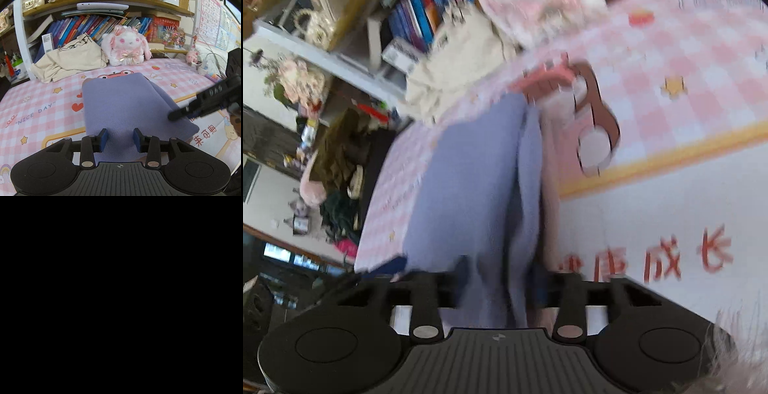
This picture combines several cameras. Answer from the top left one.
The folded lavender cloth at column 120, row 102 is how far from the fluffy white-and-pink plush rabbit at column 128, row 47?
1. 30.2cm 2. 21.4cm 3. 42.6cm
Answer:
1.
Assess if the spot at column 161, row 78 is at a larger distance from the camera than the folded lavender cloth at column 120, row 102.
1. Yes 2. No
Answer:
1.
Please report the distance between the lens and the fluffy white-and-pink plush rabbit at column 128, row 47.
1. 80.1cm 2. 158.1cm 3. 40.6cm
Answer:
3.
